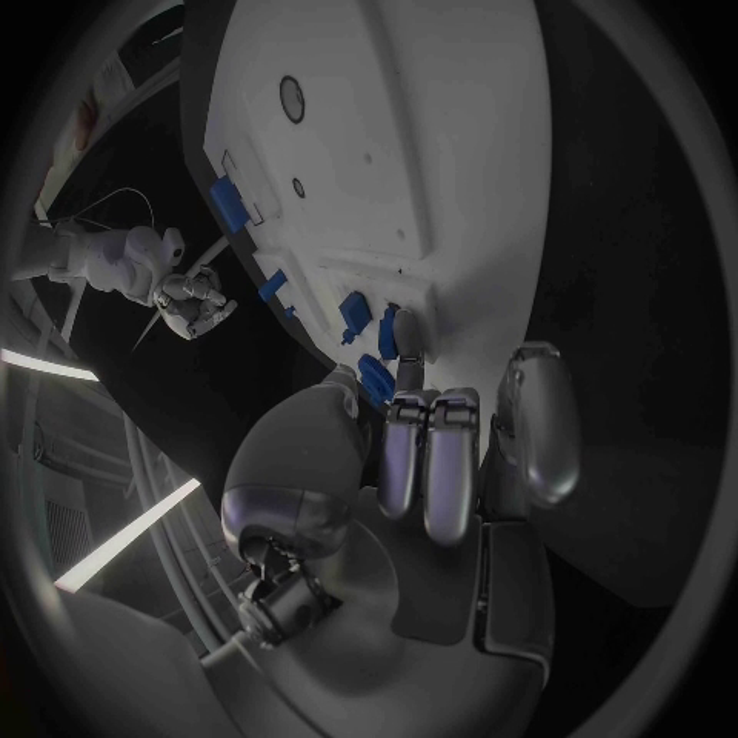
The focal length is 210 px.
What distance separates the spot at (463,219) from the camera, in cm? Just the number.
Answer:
7.0
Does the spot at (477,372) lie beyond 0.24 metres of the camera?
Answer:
No
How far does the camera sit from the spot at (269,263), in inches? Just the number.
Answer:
10.1
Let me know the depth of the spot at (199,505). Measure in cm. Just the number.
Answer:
218.8
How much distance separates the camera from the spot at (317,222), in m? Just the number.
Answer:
0.127
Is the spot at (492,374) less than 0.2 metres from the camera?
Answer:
Yes
